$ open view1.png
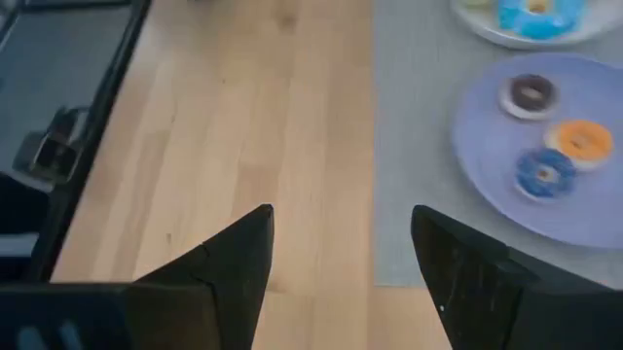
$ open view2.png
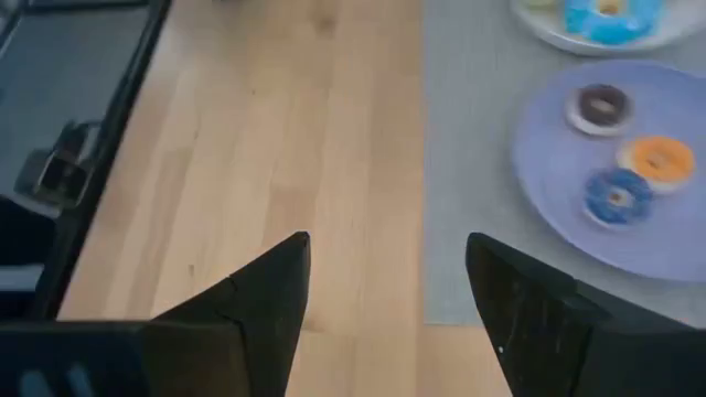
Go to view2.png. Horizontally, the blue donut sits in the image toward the right.
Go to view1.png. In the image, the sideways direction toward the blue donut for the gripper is right.
